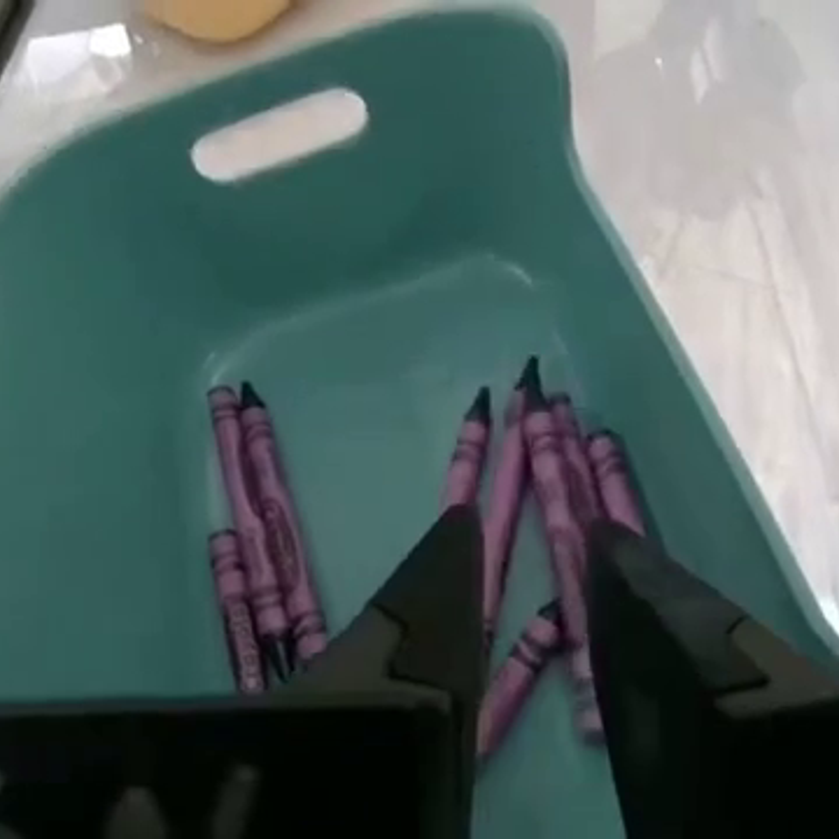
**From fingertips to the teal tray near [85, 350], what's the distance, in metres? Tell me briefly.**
The Euclidean distance from the gripper fingertips to the teal tray near [85, 350] is 0.145 meters.

